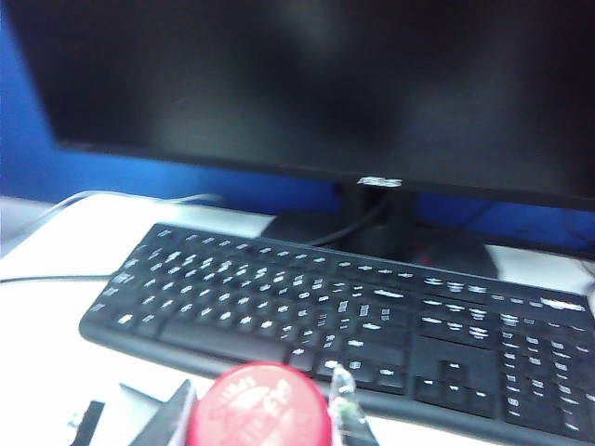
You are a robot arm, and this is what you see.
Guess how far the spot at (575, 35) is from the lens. About 0.259 m.
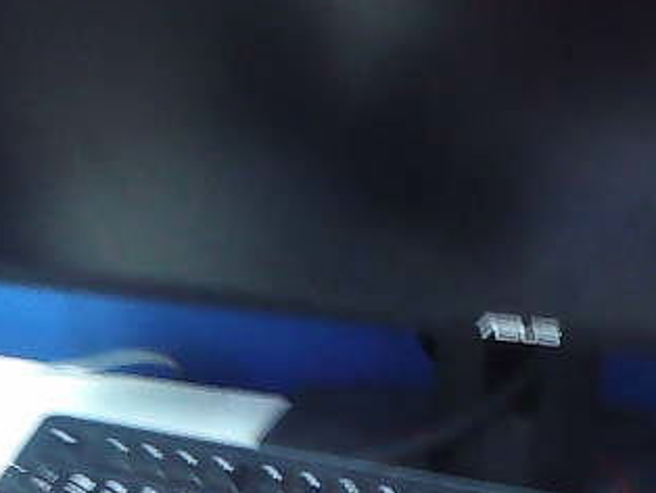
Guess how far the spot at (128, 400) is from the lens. About 0.561 m.
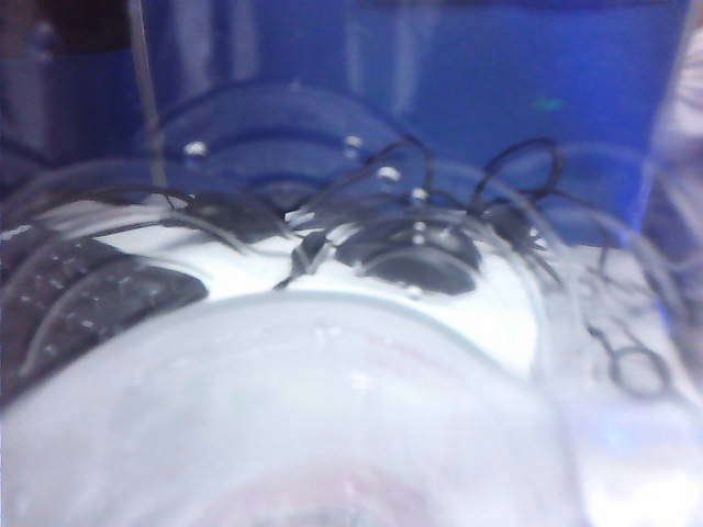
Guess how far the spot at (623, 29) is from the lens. About 0.460 m.
